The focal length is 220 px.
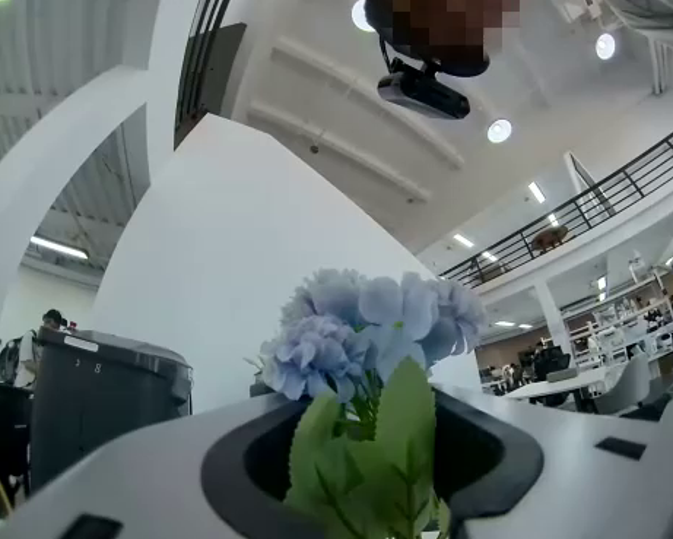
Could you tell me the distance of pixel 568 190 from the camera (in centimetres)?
413.4

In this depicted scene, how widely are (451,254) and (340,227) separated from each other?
5.78 metres

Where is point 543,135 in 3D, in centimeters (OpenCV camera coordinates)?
(497.8, -345.9, 356.0)

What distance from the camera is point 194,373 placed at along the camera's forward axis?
3.944ft

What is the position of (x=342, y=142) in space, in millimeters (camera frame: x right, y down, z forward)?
(80, -3170, 5109)

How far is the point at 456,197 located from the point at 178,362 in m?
6.83

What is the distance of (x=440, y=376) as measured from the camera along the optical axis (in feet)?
7.13

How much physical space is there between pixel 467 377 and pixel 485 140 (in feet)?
18.52

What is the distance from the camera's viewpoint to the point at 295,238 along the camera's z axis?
204.1cm

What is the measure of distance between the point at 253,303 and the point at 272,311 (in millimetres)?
153

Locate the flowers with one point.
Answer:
[371, 332]

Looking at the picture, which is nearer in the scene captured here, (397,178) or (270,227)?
(270,227)

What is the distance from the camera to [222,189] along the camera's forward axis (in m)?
1.87

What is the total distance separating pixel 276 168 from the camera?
2.32m

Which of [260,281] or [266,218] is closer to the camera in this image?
[260,281]

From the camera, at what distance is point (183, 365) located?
0.76m

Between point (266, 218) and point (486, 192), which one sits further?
point (486, 192)

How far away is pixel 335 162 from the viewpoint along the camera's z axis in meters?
5.44
